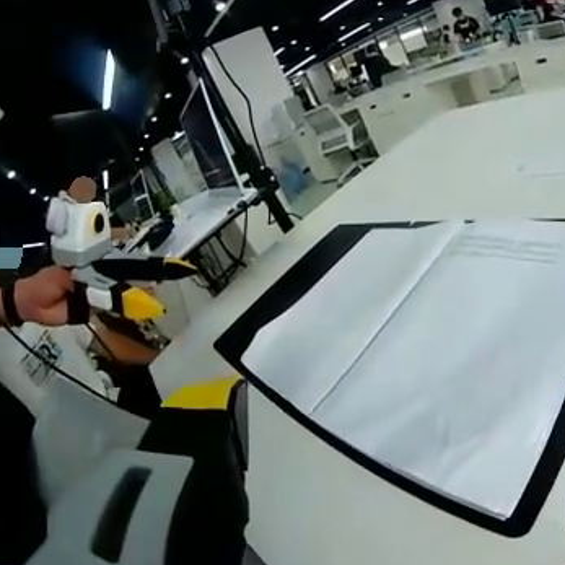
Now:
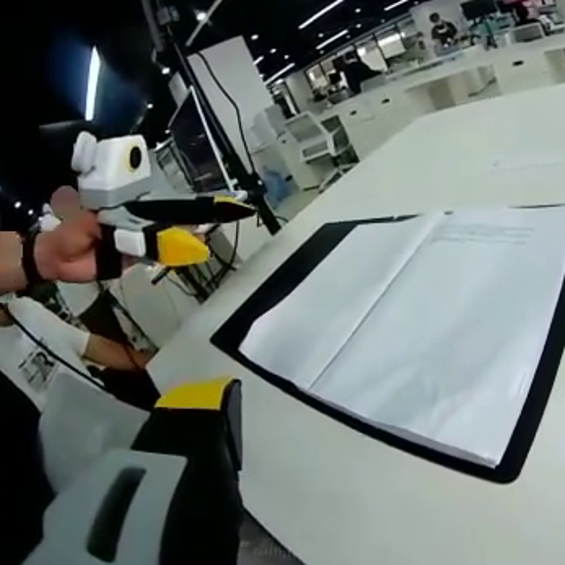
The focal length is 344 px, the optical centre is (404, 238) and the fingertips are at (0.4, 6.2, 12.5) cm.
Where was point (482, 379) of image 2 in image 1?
[500, 422]
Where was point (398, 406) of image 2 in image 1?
[405, 444]
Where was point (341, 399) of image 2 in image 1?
[344, 430]
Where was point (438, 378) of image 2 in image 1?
[452, 416]
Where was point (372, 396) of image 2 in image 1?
[378, 430]
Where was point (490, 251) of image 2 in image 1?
[515, 269]
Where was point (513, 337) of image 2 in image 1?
[537, 374]
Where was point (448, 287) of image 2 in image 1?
[467, 308]
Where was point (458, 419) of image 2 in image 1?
[470, 466]
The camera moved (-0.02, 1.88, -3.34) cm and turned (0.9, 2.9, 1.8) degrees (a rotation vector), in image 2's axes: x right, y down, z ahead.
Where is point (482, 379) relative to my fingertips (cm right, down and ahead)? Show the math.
Same point in image 1: (500, 422)
Lens distortion: too large to triangulate
Depth by eye ≈ 23.0 cm
Right of the camera ≈ 5.6 cm
Down from the camera ≈ 10.2 cm
From the fingertips = (right, down, depth) - fingertips = (5.6, 10.2, 23.0) - (0.4, 6.2, 12.5) = (5.2, 4.0, 10.5) cm
Between the fingers? no
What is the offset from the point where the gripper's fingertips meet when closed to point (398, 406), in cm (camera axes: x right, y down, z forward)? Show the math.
Same point in image 1: (405, 444)
Lens distortion: too large to triangulate
Depth by eye ≈ 23.8 cm
Right of the camera ≈ -0.5 cm
Down from the camera ≈ 12.7 cm
From the fingertips = (right, down, depth) - fingertips = (-0.5, 12.7, 23.8) - (0.4, 6.2, 12.5) = (-0.9, 6.5, 11.3) cm
Between the fingers? no
